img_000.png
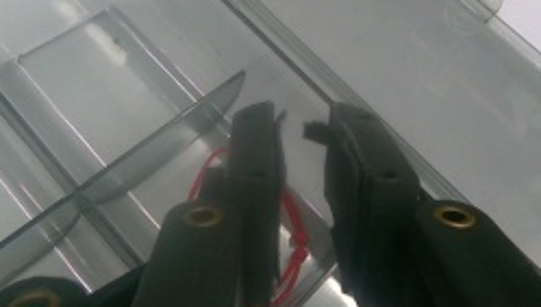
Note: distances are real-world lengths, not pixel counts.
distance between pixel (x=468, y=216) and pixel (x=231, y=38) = 92 millimetres
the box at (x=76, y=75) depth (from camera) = 156 millimetres
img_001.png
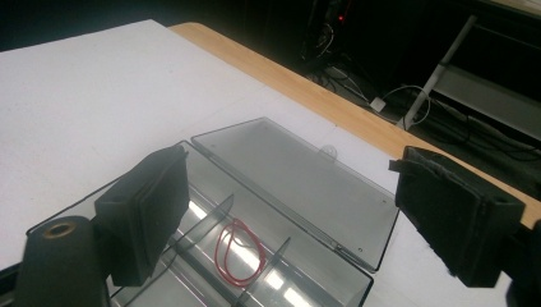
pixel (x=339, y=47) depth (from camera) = 1859 millimetres
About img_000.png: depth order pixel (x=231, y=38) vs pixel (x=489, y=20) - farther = Pixel (x=489, y=20)
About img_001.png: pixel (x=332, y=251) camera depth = 191 millimetres
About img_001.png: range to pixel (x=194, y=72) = 401 millimetres
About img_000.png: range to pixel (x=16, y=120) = 132 millimetres
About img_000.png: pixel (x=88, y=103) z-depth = 153 millimetres
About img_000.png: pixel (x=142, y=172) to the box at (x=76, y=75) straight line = 45 millimetres
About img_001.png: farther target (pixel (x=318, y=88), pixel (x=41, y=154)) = Pixel (x=318, y=88)
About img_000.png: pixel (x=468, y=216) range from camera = 70 millimetres
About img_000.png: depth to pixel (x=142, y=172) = 140 millimetres
